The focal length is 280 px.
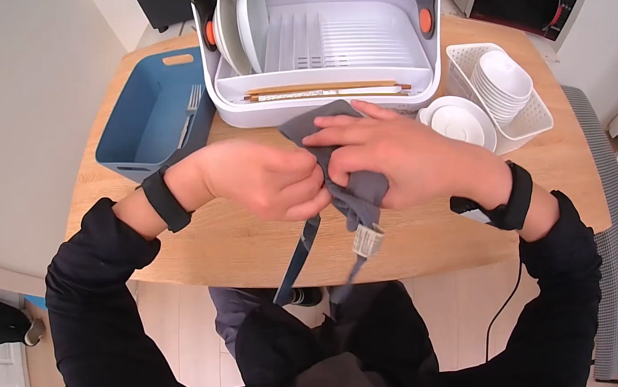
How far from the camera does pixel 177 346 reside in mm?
1019

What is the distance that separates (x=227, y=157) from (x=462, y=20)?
2.243 feet

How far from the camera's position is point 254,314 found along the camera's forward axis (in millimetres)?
593

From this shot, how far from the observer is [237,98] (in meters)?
0.433

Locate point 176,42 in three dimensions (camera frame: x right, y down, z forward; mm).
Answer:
(-354, -409, 608)

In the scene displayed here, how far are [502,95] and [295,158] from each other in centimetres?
35.1

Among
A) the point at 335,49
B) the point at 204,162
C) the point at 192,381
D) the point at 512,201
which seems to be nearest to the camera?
the point at 512,201

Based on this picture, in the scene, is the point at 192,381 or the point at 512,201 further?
the point at 192,381

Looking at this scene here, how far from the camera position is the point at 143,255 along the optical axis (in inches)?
9.28

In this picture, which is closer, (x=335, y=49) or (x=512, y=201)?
(x=512, y=201)

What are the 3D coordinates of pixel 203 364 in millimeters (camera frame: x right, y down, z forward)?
(-459, 768, 1004)

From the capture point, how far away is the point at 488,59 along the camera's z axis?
34.0 centimetres

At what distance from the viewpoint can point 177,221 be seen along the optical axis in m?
0.238

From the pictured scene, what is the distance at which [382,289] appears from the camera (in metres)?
0.631

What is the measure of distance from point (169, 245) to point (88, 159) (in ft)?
1.049

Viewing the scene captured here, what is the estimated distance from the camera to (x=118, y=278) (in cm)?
22.1

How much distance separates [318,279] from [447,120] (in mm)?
288

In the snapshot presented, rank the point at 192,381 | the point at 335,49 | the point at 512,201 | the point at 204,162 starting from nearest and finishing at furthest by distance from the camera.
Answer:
the point at 512,201 < the point at 204,162 < the point at 335,49 < the point at 192,381

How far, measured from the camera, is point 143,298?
113.8cm

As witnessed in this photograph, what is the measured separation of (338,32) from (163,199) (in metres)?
0.467

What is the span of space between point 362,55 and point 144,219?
1.473 feet

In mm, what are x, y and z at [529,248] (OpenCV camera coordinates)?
(233, 58, 219)
